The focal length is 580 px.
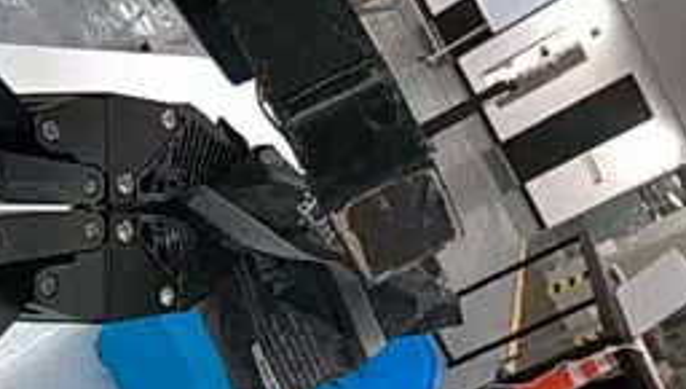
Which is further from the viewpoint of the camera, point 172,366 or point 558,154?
point 558,154

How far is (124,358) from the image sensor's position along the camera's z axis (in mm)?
348

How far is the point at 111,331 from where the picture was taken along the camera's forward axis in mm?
347

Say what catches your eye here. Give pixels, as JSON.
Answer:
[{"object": "black plastic package", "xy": [293, 315]}]

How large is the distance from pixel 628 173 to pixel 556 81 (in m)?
1.186

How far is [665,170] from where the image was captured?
548.9cm

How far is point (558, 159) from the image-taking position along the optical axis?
5758 mm

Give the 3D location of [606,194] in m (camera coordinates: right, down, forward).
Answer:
(2.713, -0.002, 5.690)

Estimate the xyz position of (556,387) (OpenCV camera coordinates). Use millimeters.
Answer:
(832, 757, 2174)

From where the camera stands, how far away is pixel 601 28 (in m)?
5.491

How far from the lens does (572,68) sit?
5.609 metres

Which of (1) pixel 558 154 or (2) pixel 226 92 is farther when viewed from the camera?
(1) pixel 558 154

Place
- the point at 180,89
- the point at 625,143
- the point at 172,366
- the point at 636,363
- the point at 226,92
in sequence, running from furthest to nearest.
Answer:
the point at 625,143 > the point at 636,363 > the point at 226,92 > the point at 180,89 > the point at 172,366

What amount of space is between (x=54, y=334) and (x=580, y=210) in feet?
19.695

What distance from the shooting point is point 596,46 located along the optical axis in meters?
5.521

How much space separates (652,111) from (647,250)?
1.802 metres

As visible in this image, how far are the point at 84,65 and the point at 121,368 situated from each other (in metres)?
0.247

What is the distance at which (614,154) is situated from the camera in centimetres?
559.6
